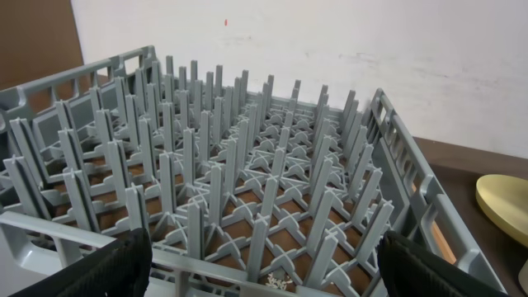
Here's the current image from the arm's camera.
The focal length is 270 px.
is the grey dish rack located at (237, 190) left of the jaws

Yes

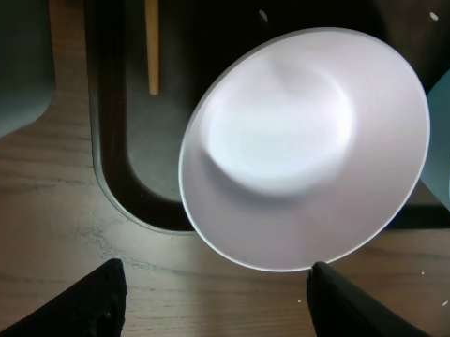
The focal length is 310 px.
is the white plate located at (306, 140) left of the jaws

No

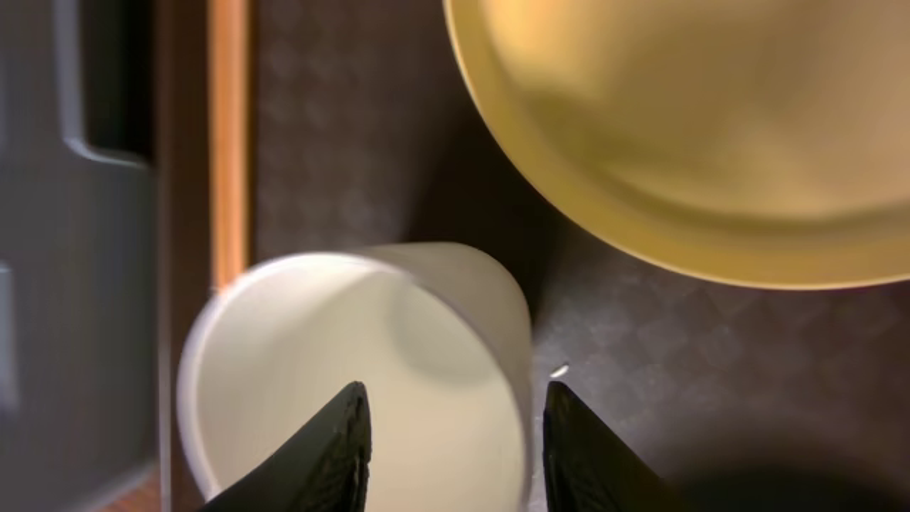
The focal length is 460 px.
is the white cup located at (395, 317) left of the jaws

Yes

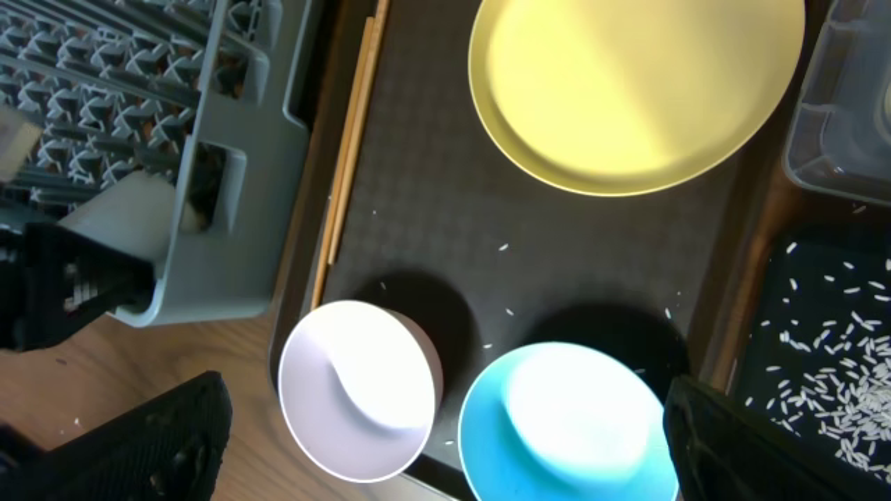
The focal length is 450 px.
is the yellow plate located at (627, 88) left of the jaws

No

